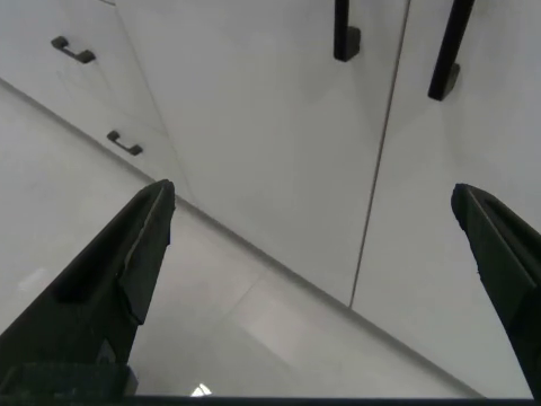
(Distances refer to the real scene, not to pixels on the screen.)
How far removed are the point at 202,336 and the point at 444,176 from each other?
0.615 meters

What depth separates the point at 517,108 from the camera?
0.868 ft

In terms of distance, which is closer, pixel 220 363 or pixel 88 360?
pixel 88 360

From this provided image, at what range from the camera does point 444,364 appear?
0.609 metres

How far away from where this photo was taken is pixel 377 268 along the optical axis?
0.540 meters

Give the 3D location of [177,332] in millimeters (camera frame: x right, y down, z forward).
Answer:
(-197, 273, 794)

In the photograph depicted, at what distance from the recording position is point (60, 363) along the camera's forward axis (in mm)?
65

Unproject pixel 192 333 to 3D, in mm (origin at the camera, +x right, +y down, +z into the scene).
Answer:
(-165, 274, 789)

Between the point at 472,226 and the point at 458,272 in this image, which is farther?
the point at 458,272

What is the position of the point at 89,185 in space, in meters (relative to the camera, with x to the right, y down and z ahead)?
(-0.514, -0.051, 1.075)

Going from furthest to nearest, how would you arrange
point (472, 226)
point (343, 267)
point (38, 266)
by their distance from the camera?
1. point (38, 266)
2. point (343, 267)
3. point (472, 226)

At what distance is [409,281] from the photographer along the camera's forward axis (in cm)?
50.9

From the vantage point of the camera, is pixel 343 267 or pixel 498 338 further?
pixel 343 267

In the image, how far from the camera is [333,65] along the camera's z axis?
346 mm

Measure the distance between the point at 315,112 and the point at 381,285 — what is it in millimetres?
306

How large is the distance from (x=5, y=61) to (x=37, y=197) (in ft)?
1.327

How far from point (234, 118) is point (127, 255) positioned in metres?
0.442

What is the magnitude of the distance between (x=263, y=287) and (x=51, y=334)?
30.63 inches

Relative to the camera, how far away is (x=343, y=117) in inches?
15.02

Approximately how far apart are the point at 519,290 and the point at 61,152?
1304 mm

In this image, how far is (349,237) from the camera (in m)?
0.529

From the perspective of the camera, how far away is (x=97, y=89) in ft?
2.544

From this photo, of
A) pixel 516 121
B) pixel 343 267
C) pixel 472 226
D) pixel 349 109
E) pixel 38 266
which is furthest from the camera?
pixel 38 266
